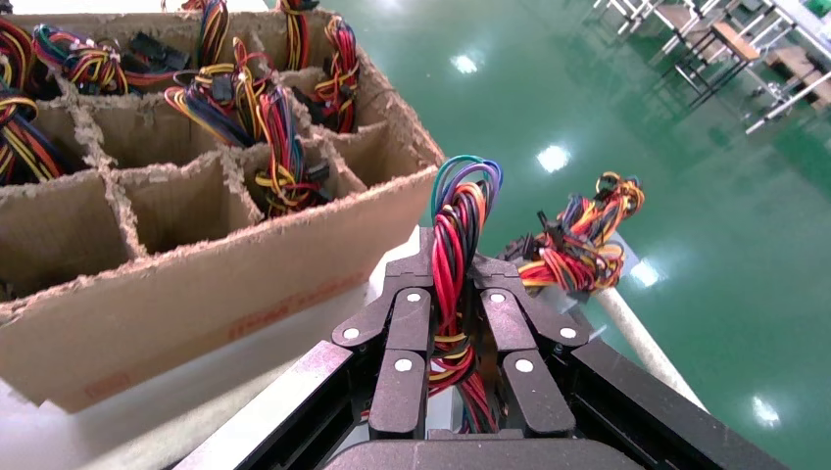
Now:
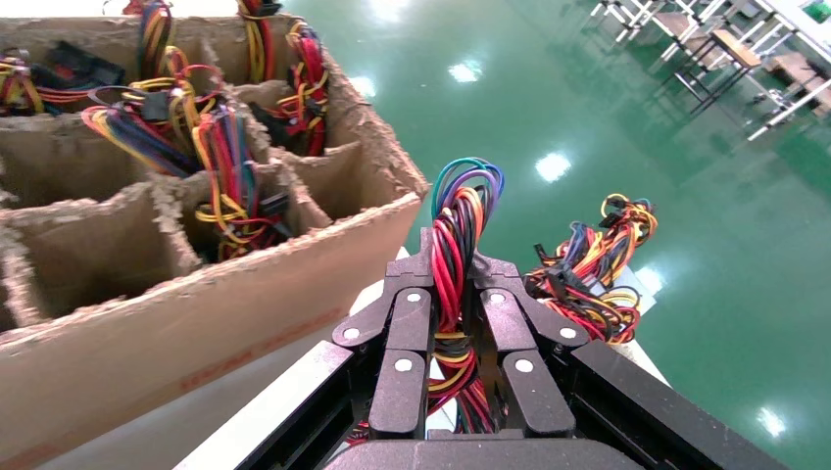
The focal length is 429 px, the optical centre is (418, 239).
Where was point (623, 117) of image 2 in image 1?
[623, 109]
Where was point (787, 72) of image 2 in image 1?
[787, 66]
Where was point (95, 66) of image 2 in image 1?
[168, 54]
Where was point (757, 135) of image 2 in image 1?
[755, 128]
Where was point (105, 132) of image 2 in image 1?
[183, 109]
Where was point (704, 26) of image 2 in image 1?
[704, 19]
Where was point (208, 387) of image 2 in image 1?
[249, 337]
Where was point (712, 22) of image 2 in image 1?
[713, 15]
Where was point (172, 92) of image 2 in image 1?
[238, 77]
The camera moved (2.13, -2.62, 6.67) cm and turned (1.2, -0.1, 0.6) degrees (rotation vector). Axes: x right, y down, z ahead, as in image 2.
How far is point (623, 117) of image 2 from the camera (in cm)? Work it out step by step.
Same point in image 1: (623, 109)
Lens distortion: small
With the camera's turn undone = (623, 109) rotated by (-1.2, 0.1, -0.6) degrees = (621, 117)
Disparity in x = 621 - 623 = -2 px, too small to triangulate
Depth by eye ≈ 283.8 cm
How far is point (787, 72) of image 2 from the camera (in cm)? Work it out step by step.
Same point in image 1: (787, 66)
Lens distortion: small
With the camera's turn undone = (787, 66) rotated by (-1.2, 0.1, -0.6) degrees = (783, 72)
Disparity in x = 783 - 787 = -4 px, too small to triangulate
Depth by eye ≈ 406.5 cm
